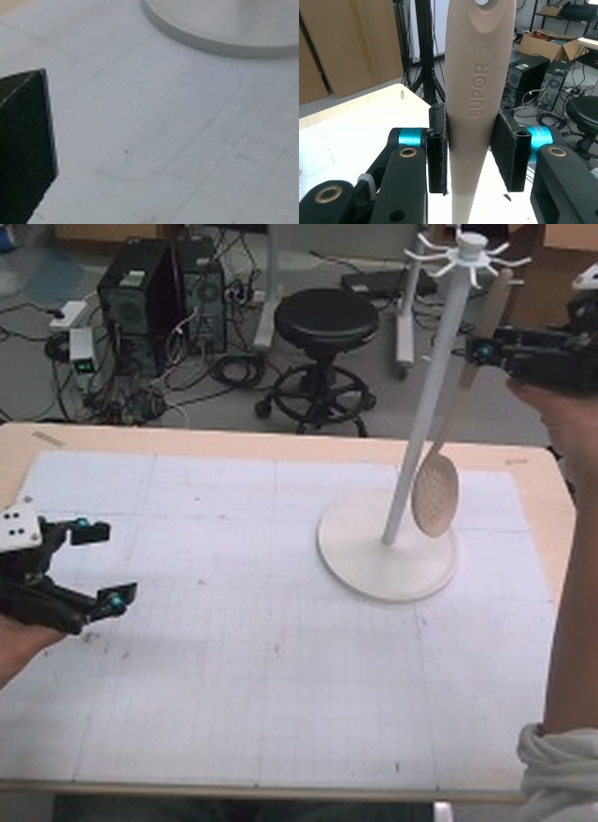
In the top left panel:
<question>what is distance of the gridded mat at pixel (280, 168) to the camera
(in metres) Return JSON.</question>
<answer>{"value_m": 0.297}</answer>
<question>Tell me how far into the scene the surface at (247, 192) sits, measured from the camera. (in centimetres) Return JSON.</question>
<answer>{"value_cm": 28.6}</answer>
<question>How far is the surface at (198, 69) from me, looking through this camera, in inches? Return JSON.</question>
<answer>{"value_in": 14.8}</answer>
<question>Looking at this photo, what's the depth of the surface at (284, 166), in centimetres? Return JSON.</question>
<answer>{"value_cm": 29.8}</answer>
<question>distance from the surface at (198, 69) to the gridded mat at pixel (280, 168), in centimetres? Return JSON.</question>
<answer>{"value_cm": 11.4}</answer>
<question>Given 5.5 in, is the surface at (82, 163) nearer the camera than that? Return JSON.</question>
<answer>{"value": false}</answer>
